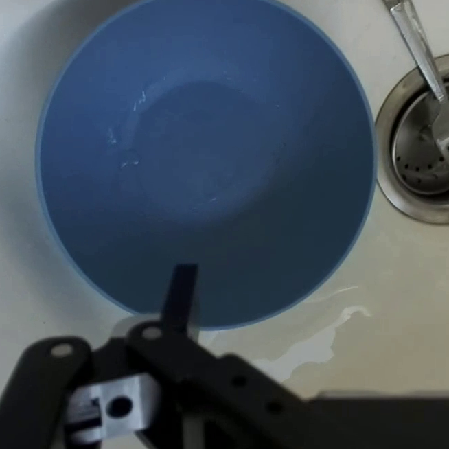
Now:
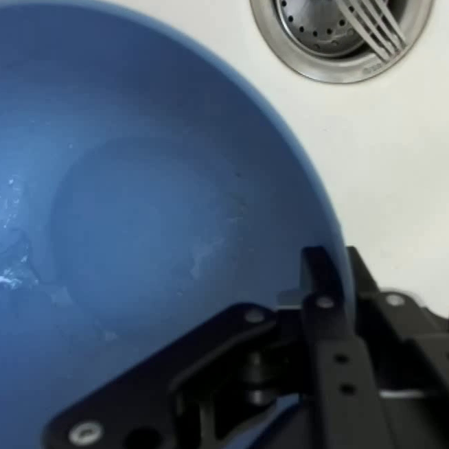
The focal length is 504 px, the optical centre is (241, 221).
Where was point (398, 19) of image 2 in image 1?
out of view
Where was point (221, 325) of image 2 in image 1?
on the gripper
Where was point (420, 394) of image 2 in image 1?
on the gripper
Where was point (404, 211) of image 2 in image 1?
out of view
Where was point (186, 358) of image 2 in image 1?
on the gripper
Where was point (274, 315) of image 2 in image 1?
on the gripper
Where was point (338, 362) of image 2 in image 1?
on the gripper
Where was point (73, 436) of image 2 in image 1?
on the gripper
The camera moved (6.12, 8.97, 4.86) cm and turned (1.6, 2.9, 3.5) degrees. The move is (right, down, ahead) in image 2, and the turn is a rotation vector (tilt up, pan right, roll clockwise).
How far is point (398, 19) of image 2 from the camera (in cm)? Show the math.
In image 1: out of view, so can't triangulate
Estimated depth ≈ 30.6 cm
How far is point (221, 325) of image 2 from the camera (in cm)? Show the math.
In image 1: it moves with the camera, so can't triangulate
Estimated depth ≈ 11.6 cm
